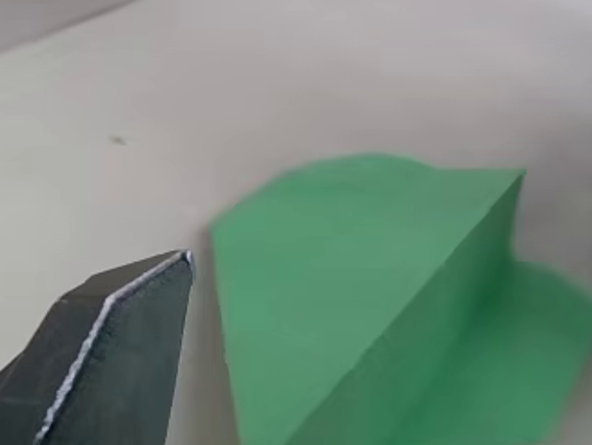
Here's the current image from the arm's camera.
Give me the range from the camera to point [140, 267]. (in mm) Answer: 93
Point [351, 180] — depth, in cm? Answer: 24.3
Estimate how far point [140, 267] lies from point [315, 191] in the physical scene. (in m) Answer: 0.148
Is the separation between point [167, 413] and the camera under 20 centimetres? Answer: yep
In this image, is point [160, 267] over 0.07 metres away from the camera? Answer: yep
